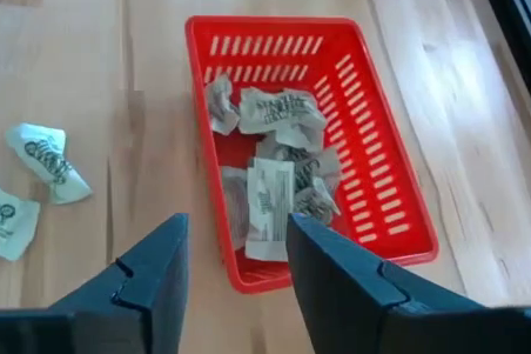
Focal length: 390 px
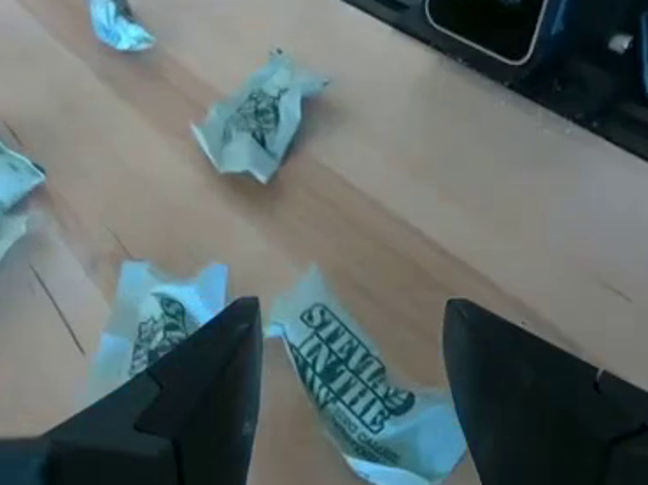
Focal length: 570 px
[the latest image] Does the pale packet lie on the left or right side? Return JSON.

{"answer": "left"}

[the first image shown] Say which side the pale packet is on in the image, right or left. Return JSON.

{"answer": "left"}

